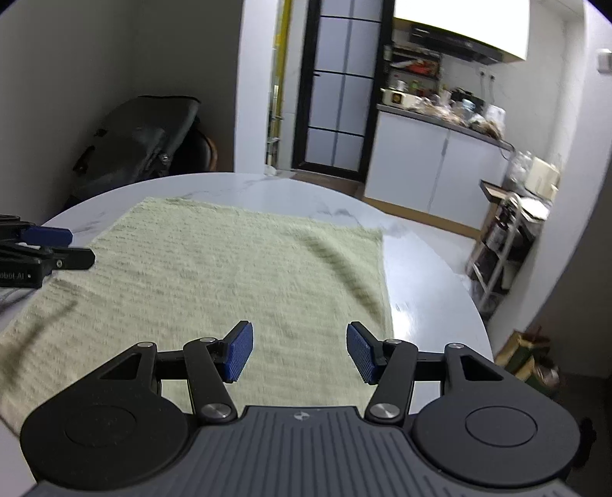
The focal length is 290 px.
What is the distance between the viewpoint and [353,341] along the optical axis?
11.9cm

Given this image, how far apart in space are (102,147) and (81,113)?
0.196 m

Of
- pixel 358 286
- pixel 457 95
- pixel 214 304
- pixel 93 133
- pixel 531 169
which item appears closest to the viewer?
pixel 214 304

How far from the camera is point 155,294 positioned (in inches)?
8.57

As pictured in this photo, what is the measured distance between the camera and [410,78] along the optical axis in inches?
72.72

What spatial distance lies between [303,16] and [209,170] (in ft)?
6.962

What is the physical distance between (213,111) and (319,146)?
72.80 inches

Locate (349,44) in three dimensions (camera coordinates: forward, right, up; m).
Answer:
(1.933, 0.371, 1.718)

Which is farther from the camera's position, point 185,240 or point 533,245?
point 533,245

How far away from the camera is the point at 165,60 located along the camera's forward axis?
70.7 cm

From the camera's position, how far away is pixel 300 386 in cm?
16.8

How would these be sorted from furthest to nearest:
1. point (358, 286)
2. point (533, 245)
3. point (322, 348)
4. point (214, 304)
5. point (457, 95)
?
point (457, 95), point (533, 245), point (358, 286), point (214, 304), point (322, 348)

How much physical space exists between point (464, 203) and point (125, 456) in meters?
2.168

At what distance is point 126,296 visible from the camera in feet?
0.692

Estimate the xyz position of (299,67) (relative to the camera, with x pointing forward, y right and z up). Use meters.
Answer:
(2.101, -0.048, 1.557)

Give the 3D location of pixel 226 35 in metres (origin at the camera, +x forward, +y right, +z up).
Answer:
(0.641, -0.226, 0.624)

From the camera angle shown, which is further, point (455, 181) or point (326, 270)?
point (455, 181)

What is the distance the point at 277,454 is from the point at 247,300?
19.0 centimetres

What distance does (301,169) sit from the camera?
8.670ft

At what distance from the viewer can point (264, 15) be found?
70.8 cm

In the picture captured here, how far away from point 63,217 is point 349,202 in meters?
0.447

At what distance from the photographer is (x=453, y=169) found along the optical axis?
5.679 feet
